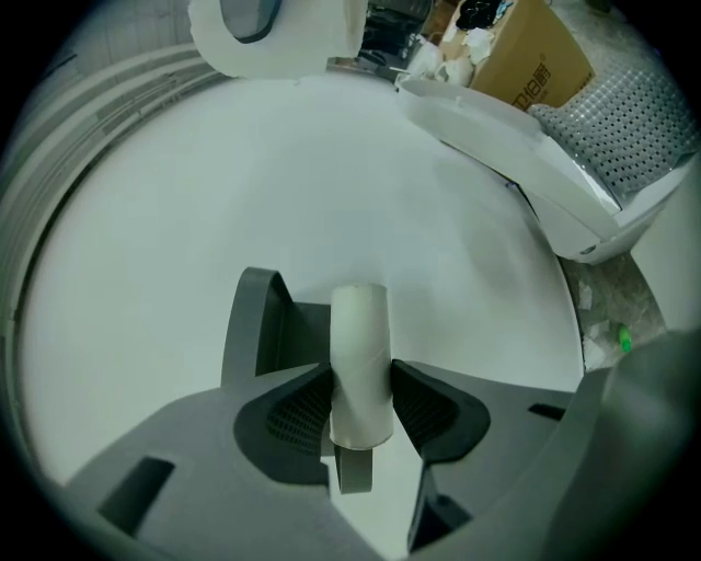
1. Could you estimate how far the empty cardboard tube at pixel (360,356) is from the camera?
Approx. 0.103 meters.
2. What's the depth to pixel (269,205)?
Approx. 0.213 meters.
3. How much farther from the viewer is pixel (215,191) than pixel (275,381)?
Approx. 0.127 meters.
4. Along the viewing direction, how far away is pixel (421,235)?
Approx. 0.247 meters.
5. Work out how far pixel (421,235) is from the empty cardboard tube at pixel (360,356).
Approx. 0.215 meters.
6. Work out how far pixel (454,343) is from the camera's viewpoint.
Approx. 0.196 meters.
